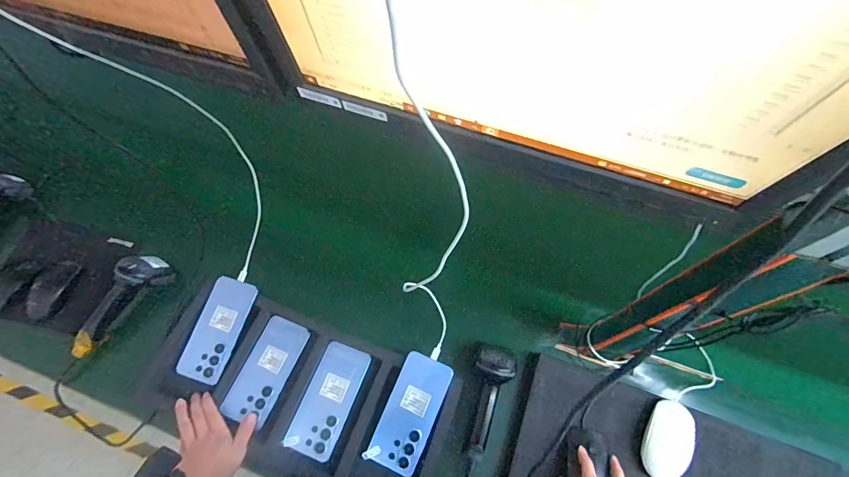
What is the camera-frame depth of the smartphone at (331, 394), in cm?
62.3
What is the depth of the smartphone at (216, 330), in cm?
65.7
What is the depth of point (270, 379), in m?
0.634
